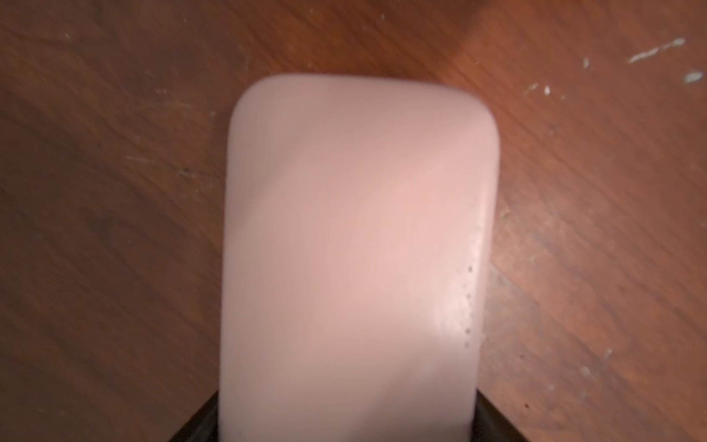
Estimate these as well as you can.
Would you say pixel column 221, row 425 lies more than 14 cm from where the camera is? no
Judging from the image, how far is pixel column 518, row 382 from pixel column 489, row 96? 9.8 cm
So how far is pixel column 160, row 279 from pixel column 115, row 27? 8.5 cm
Distance of pixel column 115, row 27 from the lens? 9.8 cm
Distance between pixel column 657, row 221 and pixel column 618, row 318 please 3.5 cm
Can you tell how far pixel column 618, row 318 is from the camera? 10.3 cm
Is pixel column 489, row 96 out past 19 cm from the camera? no
